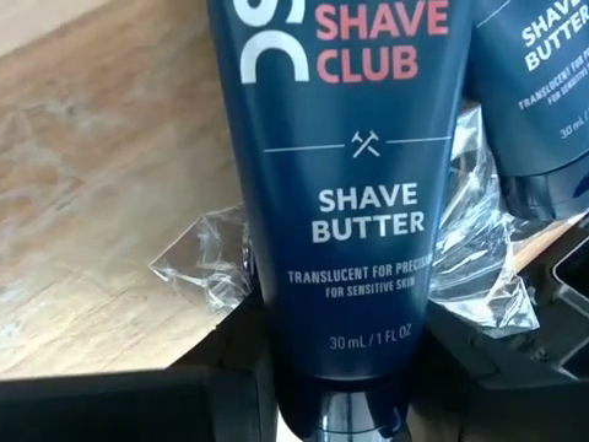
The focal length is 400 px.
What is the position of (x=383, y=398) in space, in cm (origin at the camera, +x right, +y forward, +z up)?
(1.7, 7.5, -3.4)

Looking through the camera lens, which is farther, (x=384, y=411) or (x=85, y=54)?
(x=384, y=411)

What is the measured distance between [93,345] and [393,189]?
0.066 m

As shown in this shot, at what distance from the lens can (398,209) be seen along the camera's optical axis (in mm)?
64

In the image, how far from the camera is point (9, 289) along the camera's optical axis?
65 millimetres

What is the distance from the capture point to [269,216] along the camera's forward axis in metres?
0.066

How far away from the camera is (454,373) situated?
63 mm

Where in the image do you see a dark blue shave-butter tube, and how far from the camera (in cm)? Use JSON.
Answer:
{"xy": [338, 233], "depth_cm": 6.5}

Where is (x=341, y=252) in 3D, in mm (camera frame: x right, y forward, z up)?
(8, 66, -5)

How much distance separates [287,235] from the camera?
6.5 centimetres

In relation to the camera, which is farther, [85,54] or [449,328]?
[449,328]

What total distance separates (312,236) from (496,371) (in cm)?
3.5

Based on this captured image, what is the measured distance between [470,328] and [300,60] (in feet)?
0.189

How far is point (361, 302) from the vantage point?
6.8 centimetres

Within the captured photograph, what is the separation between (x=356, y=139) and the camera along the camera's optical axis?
0.060 metres

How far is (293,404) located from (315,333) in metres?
0.018

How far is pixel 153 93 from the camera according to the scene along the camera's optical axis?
0.198ft
